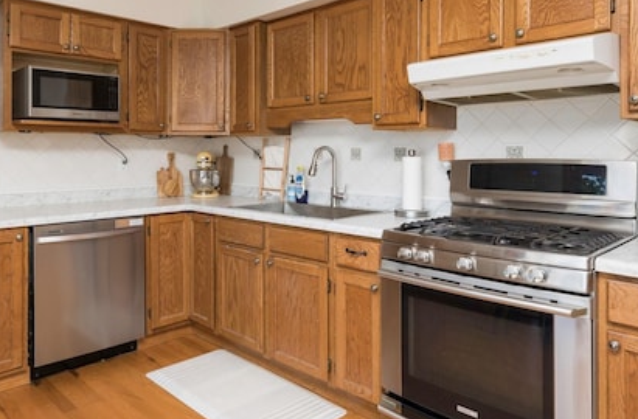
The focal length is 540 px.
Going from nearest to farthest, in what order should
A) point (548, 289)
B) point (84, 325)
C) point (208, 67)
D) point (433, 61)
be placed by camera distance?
point (548, 289) < point (433, 61) < point (84, 325) < point (208, 67)

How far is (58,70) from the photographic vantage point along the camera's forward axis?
10.5 ft

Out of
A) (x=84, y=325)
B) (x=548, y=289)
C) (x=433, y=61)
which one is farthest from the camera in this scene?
(x=84, y=325)

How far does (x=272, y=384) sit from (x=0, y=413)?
4.55 ft

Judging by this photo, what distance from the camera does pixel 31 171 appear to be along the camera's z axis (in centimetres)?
350

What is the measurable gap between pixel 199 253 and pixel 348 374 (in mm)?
1418

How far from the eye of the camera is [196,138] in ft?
14.6

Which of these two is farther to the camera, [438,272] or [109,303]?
[109,303]

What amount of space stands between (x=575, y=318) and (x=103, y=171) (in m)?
3.22

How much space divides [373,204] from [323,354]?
1013mm

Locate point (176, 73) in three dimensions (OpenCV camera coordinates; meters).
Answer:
(-1.03, -0.97, 3.86)

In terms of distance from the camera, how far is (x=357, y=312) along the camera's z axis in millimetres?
2629

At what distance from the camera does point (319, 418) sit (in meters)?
2.63

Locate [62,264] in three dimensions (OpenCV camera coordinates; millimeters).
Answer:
(-1459, 314, 2985)

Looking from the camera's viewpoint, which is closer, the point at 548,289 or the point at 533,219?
the point at 548,289

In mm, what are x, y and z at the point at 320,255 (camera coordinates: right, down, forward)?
(3, 237, 2782)

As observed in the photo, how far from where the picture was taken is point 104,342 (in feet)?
10.5

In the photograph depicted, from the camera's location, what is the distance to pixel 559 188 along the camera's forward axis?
2489 mm

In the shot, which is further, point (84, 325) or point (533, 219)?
point (84, 325)

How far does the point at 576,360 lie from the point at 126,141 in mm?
3302

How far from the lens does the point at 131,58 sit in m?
3.65

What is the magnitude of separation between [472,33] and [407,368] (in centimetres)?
151

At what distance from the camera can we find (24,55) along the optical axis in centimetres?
341
